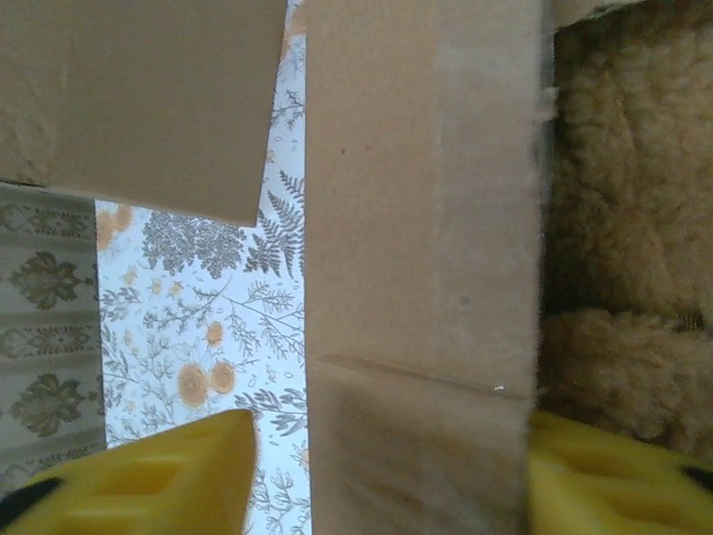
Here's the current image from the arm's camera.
Need the camera-distance difference: point (51, 125) minus point (486, 397). Roughly is fine.
15 cm.
Distance of point (472, 430) relative to point (51, 125)? Roughly is fine.
25 cm.
Find the depth of point (32, 173). Roughly is fine.
22 cm.
What's the depth of point (189, 260) in this frame? Roughly is fine.
41 cm.
i need the depth for point (472, 430)
Roughly is fine.
7 cm.
hey which is further back, point (632, 424) or point (118, 489)
Point (632, 424).
